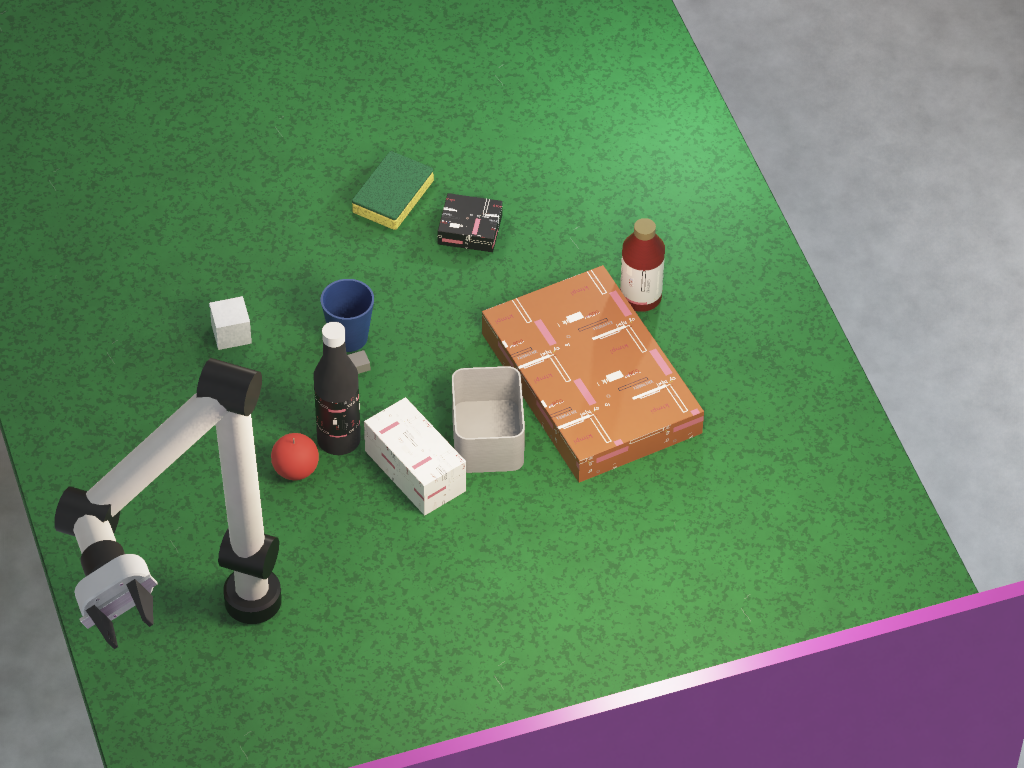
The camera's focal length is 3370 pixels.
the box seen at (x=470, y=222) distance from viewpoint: 4.85 m.
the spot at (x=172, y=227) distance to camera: 4.88 m.
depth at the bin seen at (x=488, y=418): 4.66 m.
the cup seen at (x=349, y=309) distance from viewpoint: 4.75 m.
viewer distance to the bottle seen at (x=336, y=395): 4.52 m.
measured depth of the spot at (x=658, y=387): 4.64 m.
